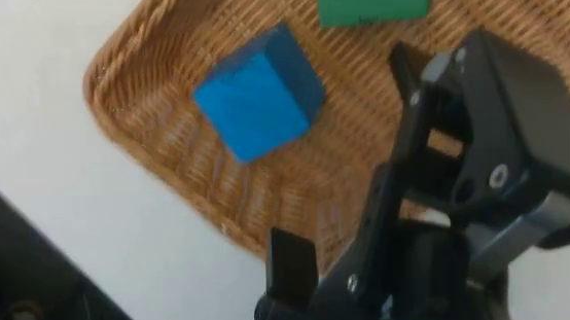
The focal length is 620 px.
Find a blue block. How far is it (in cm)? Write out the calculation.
Position in the image: (261, 97)
Edge pixels: (214, 127), (310, 66)
Apparent size = sqrt((310 - 214)^2 + (127 - 66)^2) = 114 px
Physical size ≈ 6.6 cm
Depth = focal length * physical size / apparent size = 620 * 6.6 / 114 = 35.9 cm
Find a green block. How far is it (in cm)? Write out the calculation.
Position in the image: (346, 2)
Edge pixels: (318, 4), (430, 4)
Apparent size = 430 - 318 = 112 px
Physical size ≈ 5.1 cm
Depth = focal length * physical size / apparent size = 620 * 5.1 / 112 = 28.2 cm
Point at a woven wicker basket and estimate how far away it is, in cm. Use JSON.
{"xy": [305, 189], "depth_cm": 42.4}
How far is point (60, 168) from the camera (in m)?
0.49
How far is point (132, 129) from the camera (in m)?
0.38
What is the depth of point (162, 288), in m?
0.54
